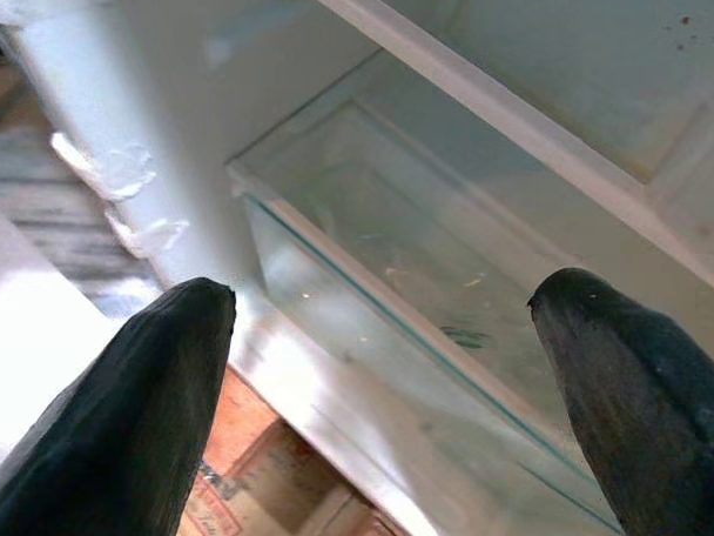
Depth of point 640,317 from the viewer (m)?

Roughly 0.073 m from the viewpoint.

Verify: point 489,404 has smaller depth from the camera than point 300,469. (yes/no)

yes

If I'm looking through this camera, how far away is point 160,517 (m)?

Point 160,517 sits about 0.070 m away.

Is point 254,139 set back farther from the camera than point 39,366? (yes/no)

no

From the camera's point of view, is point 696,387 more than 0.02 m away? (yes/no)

yes

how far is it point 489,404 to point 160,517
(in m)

Roughly 0.259 m in a straight line.

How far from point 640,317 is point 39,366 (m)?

0.794 m

